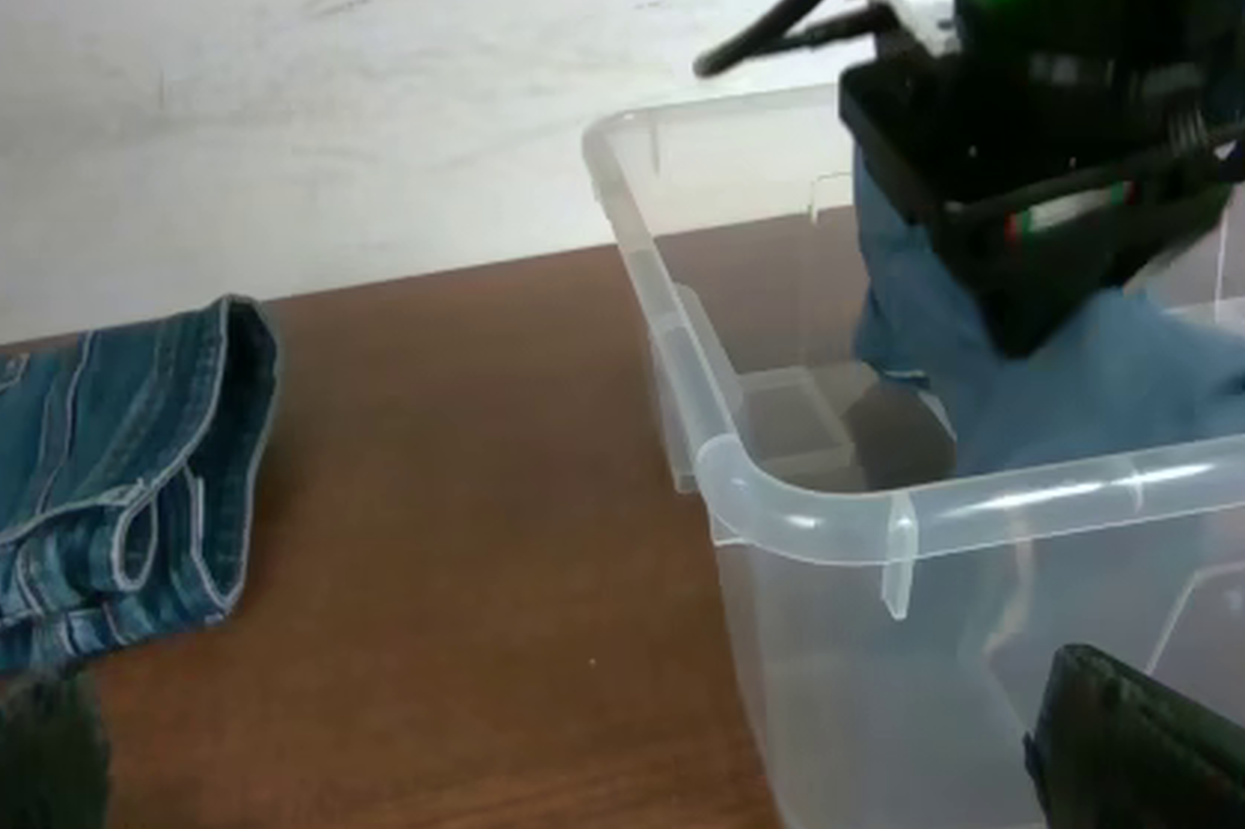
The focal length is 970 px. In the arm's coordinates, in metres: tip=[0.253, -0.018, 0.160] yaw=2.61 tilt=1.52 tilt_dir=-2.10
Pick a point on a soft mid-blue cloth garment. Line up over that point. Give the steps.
Soft mid-blue cloth garment: pixel (1127, 375)
Where the gripper would land: below the image
Offset right in the image: about 0.135 m
Offset up in the image: about 0.147 m
Image right, in the arm's axes = (cos(yaw), sin(yaw)) = (cos(2.61), sin(2.61)) = (-0.862, 0.507)
Image up, in the arm's axes = (-sin(yaw), cos(yaw)) = (-0.507, -0.862)
Move = offset right * image right + offset up * image up = 0.135 * (-0.862, 0.507) + 0.147 * (-0.507, -0.862) = (-0.191, -0.058) m
Target = tip + move = (0.253, -0.018) + (-0.191, -0.058) = (0.062, -0.076) m
Distance to move = sqrt((-0.191)^2 + (-0.058)^2) = 0.200 m
Lined up before moving (within 0.02 m)? 0.200 >= 0.02, so no
